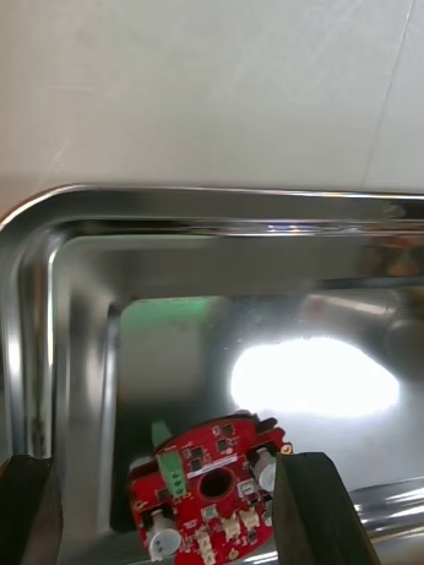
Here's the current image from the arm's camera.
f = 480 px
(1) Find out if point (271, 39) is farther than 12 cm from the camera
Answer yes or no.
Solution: Yes
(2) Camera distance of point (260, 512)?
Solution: About 27.9 cm
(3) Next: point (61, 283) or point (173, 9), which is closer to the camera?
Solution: Point (173, 9)
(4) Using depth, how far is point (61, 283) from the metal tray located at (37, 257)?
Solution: About 1.9 cm
